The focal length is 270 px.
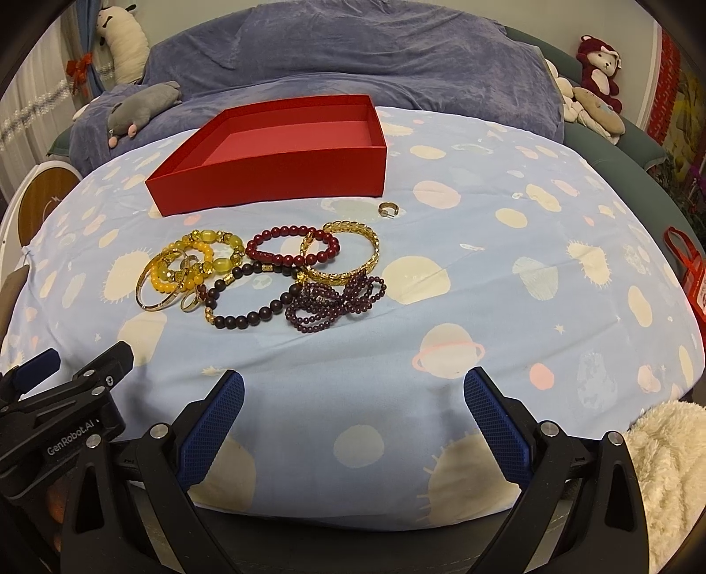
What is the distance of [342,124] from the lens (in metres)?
0.366

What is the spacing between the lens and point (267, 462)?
4.39 inches

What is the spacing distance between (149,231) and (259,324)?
193 mm

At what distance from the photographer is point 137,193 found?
0.282 m

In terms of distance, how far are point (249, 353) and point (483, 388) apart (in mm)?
124

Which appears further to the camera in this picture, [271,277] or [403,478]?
[271,277]

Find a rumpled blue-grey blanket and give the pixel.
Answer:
(375, 58)

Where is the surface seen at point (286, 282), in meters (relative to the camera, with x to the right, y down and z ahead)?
(-0.047, -0.010, 0.183)

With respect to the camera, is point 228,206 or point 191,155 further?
point 191,155

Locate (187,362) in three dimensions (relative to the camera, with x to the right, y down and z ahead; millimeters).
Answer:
(-104, 40, 144)

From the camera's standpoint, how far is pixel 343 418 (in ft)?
0.415

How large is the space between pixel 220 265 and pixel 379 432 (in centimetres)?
15.8

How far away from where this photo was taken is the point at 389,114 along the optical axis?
0.413m

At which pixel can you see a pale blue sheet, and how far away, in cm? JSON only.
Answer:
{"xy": [441, 283], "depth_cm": 17.9}

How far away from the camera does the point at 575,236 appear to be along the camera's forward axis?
0.722ft

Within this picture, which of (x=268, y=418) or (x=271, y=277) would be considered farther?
(x=271, y=277)

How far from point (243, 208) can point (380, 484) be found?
0.245 metres

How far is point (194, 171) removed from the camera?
20.0cm

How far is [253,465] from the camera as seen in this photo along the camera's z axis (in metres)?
0.110
